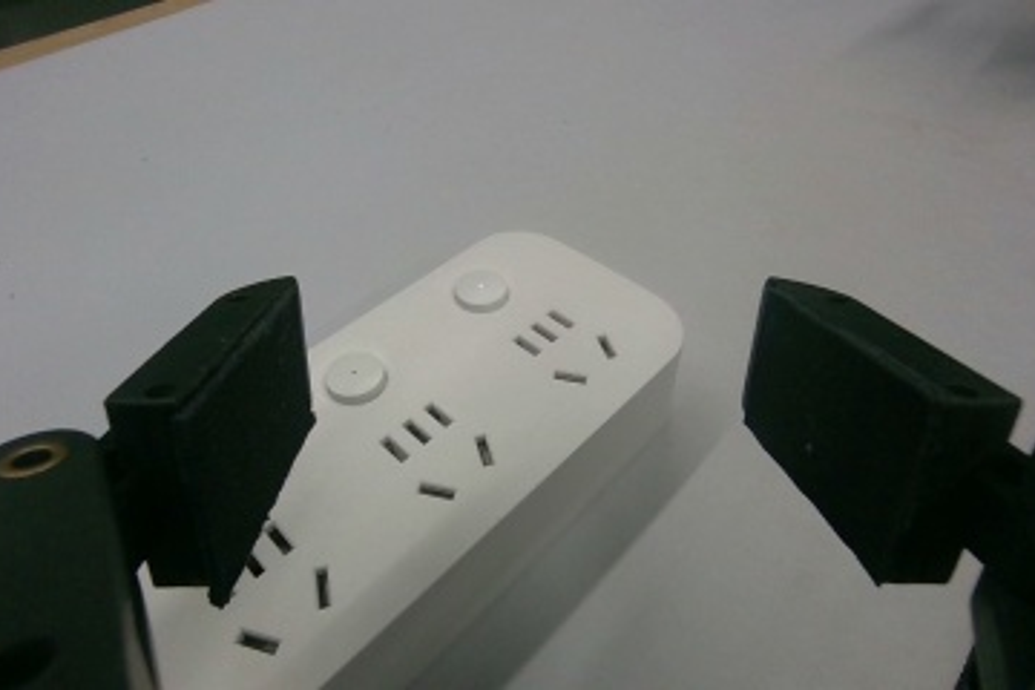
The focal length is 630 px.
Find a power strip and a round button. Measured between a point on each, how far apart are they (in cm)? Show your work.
Power strip: at (493, 386), depth ≈ 14.9 cm
Round button: at (357, 375), depth ≈ 15.1 cm
Gap across the image ≈ 3.3 cm
Depth gap = 15.1 − 14.9 = 0.2 cm
Distance = √(gap across the image² + depth gap²) = √(3.3² + 0.2²) = 3.3 cm
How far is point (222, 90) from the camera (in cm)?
35.1
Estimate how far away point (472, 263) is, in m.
0.181
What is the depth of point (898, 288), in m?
0.210
